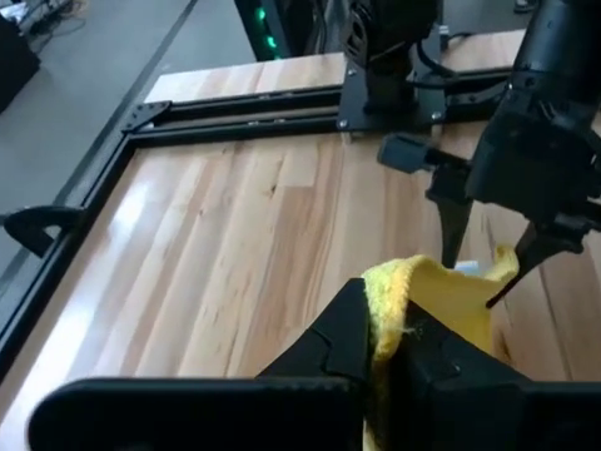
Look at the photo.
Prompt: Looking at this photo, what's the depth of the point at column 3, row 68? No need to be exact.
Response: I'd estimate 2.8 m.

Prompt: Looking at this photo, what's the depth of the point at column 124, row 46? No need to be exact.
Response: I'd estimate 2.9 m.

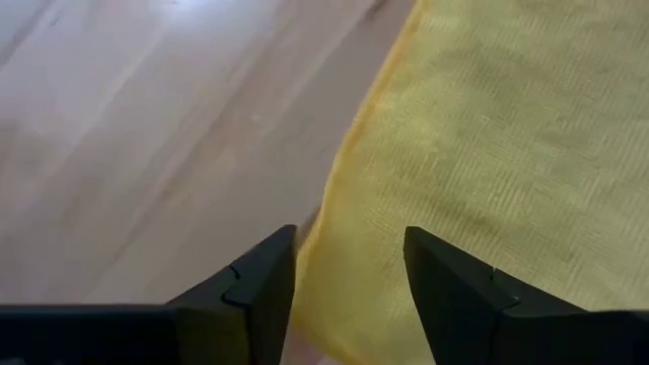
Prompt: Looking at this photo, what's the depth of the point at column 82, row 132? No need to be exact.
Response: I'd estimate 0.2 m.

